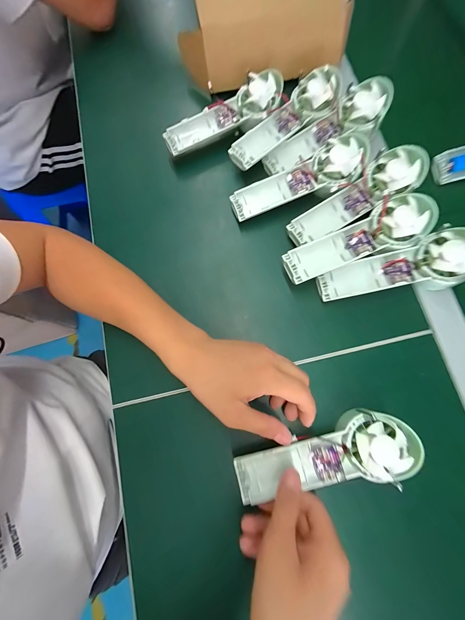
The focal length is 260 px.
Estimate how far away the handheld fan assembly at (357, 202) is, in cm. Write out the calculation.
Opposite edges: (287, 233), (429, 156)
Physical size ≈ 20.3 cm
Size in the image = √((429 - 287)² + (233 - 156)²) = 162 px
Depth = focal length · physical size / size in the image = 260 · 20.3 / 162 = 32.6 cm
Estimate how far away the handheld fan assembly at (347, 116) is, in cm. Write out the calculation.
Opposite edges: (271, 175), (389, 78)
Physical size ≈ 20.9 cm
Size in the image = √((389 - 271)² + (175 - 78)²) = 153 px
Depth = focal length · physical size / size in the image = 260 · 20.9 / 153 = 35.5 cm
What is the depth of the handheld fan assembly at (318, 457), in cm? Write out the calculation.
Opposite edges: (233, 465), (422, 445)
Physical size ≈ 19.0 cm
Size in the image = √((422 - 233)² + (465 - 445)²) = 190 px
Depth = focal length · physical size / size in the image = 260 · 19.0 / 190 = 26.0 cm
